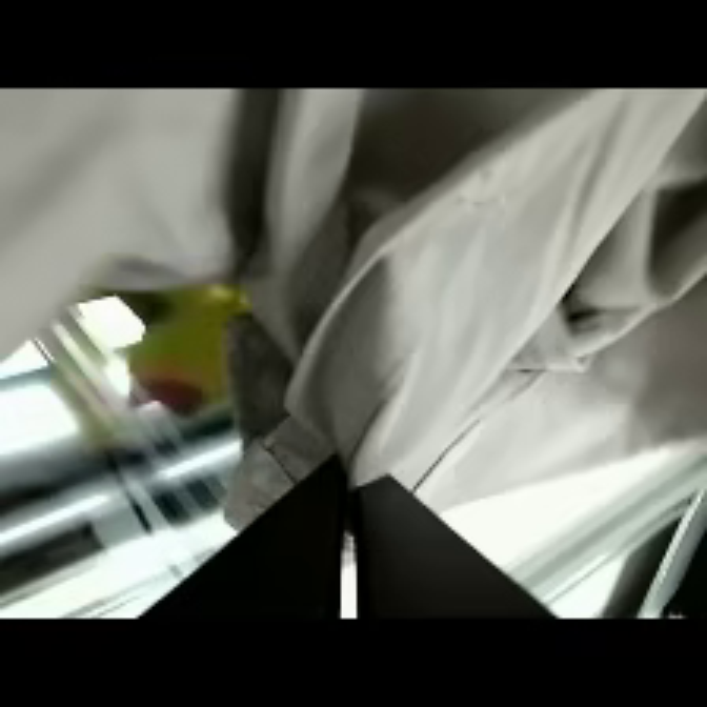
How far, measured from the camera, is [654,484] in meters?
0.418

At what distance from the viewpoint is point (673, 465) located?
16.66 inches

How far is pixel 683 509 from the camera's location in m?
0.470

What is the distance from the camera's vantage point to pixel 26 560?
176 millimetres

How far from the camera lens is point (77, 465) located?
0.169 metres

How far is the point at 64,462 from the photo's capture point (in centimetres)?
16.7

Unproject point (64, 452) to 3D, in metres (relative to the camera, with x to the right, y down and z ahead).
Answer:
(-0.058, 0.019, 0.165)

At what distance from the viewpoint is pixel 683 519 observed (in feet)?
1.559

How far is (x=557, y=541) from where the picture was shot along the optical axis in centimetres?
37.5

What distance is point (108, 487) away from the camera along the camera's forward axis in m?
0.179
